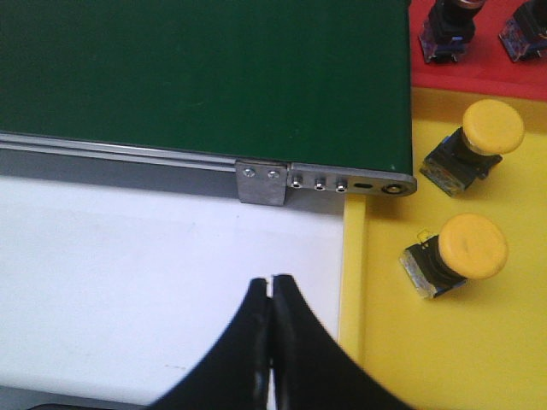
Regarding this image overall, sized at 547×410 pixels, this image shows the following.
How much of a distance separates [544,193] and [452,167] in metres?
0.089

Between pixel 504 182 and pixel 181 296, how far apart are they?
0.262m

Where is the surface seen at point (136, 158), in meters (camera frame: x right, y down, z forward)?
(-0.085, -0.023, 0.267)

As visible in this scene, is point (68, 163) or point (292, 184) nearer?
point (292, 184)

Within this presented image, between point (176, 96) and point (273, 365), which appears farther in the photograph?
point (176, 96)

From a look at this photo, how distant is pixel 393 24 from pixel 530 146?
156 mm

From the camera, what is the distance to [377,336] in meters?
0.290

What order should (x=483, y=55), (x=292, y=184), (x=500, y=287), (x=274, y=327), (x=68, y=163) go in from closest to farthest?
1. (x=274, y=327)
2. (x=292, y=184)
3. (x=500, y=287)
4. (x=68, y=163)
5. (x=483, y=55)

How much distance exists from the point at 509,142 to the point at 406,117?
6.3 centimetres

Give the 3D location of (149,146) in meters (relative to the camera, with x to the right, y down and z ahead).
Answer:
(-0.075, -0.030, 0.261)

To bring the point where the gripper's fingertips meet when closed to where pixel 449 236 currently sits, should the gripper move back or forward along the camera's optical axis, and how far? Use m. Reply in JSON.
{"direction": "forward", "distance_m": 0.123}

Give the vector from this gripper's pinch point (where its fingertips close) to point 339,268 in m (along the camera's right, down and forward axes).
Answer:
(0.048, 0.022, 0.192)

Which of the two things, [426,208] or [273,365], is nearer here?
[273,365]

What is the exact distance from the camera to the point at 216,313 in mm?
294

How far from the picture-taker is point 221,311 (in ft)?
0.966

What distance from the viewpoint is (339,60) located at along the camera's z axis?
11.36 inches

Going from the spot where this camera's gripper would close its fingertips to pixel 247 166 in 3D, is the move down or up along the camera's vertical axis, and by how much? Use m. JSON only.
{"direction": "up", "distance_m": 0.050}

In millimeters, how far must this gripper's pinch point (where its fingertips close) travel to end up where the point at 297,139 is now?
164

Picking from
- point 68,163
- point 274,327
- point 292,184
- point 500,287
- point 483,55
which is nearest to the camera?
point 274,327

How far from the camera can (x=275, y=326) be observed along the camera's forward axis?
0.295 ft

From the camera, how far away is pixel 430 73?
14.56 inches

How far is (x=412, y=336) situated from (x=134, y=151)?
222 millimetres

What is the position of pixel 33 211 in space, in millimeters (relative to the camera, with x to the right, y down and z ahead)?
(-177, 12, 317)

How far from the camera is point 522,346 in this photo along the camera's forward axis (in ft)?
0.948

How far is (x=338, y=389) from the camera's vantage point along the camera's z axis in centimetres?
6.5

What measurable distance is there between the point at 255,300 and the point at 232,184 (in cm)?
23.5

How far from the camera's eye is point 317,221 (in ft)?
1.055
